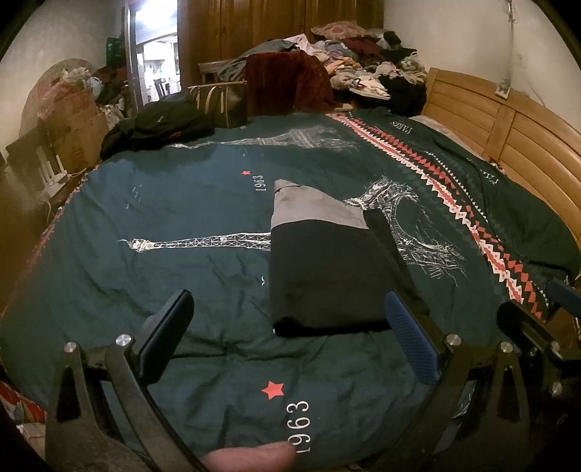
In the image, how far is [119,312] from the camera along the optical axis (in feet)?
0.968

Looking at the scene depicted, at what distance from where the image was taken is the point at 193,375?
9.87 inches

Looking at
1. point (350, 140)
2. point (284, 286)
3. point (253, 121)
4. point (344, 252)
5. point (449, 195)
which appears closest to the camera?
point (284, 286)

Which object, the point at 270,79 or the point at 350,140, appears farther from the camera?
the point at 270,79

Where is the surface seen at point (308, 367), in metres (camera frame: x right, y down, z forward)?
(0.029, 0.189, 0.273)

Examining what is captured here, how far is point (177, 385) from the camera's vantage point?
9.18 inches

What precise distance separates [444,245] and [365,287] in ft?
0.907

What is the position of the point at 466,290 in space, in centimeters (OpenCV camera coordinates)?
(37.2, 11.9, 34.1)

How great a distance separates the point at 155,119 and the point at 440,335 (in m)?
1.121

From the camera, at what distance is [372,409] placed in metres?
0.218

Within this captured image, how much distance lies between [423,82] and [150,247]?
1.784 m

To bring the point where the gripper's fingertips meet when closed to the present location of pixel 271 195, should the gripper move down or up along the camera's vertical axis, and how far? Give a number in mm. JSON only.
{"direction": "up", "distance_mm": 132}

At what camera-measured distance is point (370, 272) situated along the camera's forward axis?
0.358m

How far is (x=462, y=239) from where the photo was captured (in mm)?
445

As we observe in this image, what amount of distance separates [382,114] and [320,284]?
1297 millimetres

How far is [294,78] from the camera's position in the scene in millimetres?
1222

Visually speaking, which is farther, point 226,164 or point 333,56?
point 333,56

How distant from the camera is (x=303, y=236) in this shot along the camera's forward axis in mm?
408

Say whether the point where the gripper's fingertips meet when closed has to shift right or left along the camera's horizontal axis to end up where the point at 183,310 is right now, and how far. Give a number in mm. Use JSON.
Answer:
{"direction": "left", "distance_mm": 50}

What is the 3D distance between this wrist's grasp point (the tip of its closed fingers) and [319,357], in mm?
216

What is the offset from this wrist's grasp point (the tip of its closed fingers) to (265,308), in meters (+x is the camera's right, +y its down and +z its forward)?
(-0.035, 0.085, 0.210)

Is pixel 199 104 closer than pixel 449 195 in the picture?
No

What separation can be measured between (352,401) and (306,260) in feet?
0.767

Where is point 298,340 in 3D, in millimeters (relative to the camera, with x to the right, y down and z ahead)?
(16, 158, 304)

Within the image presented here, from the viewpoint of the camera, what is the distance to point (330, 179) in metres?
0.634

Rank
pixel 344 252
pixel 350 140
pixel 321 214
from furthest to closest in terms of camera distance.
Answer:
pixel 350 140, pixel 321 214, pixel 344 252

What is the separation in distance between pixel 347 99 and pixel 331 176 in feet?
3.820
